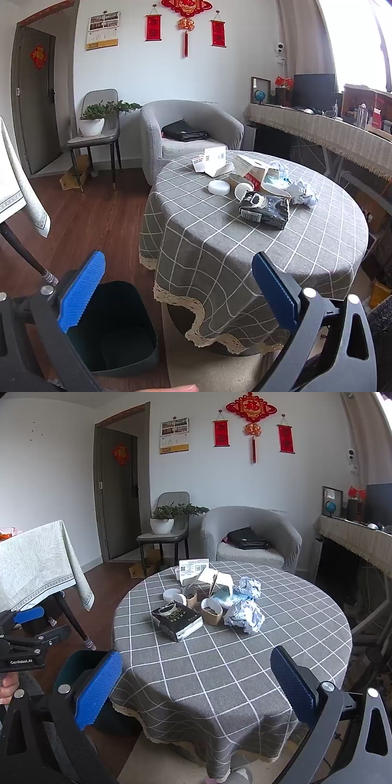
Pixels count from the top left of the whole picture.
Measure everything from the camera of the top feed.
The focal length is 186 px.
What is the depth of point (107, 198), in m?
1.326
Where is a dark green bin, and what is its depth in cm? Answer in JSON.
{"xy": [118, 326], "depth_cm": 50.7}
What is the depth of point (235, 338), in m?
0.239
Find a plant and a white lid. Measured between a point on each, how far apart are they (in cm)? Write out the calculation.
Plant: at (94, 127), depth ≈ 128.5 cm
White lid: at (218, 188), depth ≈ 31.5 cm
Offset in the image plane ≈ 91.5 cm
Depth offset = 128.5 - 31.5 = 97.0 cm
Distance = sqrt(offset in the image plane^2 + depth offset^2) = sqrt(91.5^2 + 97.0^2) = 133.3 cm
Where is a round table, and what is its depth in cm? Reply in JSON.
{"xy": [314, 241], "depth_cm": 20.3}
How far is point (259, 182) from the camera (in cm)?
32.6
